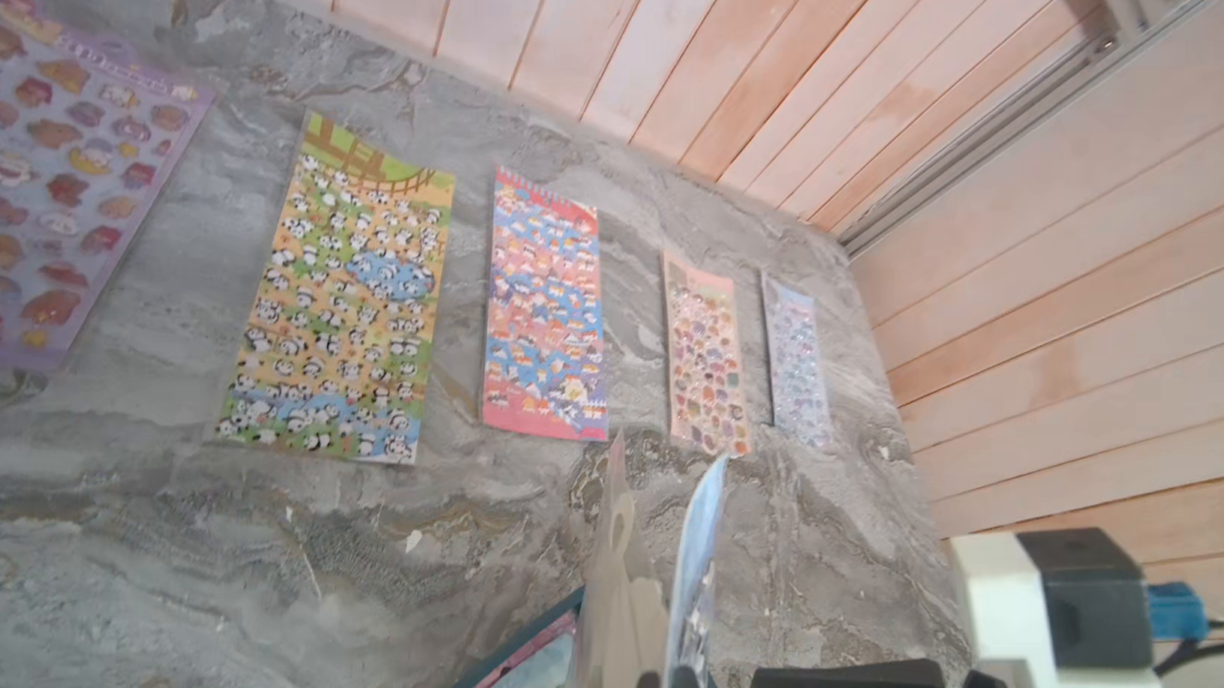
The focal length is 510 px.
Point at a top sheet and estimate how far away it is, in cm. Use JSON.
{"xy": [542, 325], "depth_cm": 39.5}
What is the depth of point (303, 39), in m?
0.36
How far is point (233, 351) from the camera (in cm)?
27.3
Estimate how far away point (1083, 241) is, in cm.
58.6
